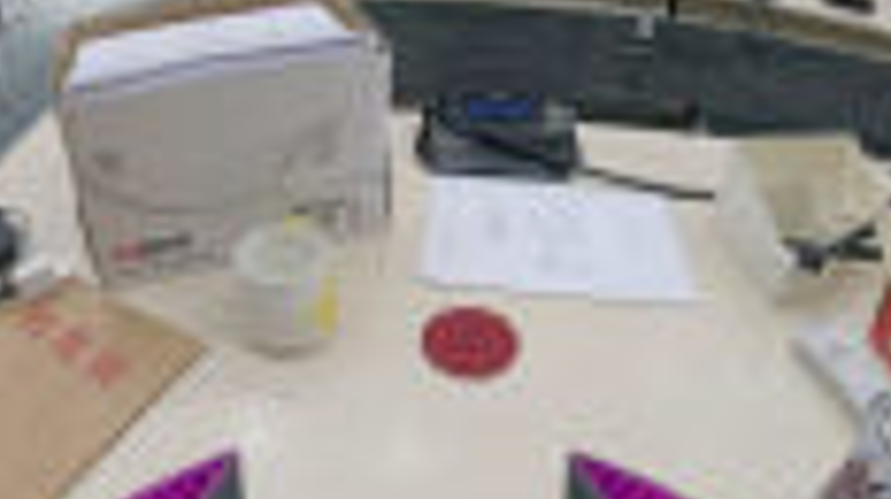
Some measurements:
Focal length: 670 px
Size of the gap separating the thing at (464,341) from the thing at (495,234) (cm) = 5 cm
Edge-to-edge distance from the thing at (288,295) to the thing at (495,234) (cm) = 12 cm
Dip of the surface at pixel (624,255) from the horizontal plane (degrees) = 2 degrees
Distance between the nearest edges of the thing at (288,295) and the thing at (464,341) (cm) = 8 cm
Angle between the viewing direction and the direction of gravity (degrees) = 52 degrees
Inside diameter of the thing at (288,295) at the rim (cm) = 7 cm
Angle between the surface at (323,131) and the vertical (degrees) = 2 degrees
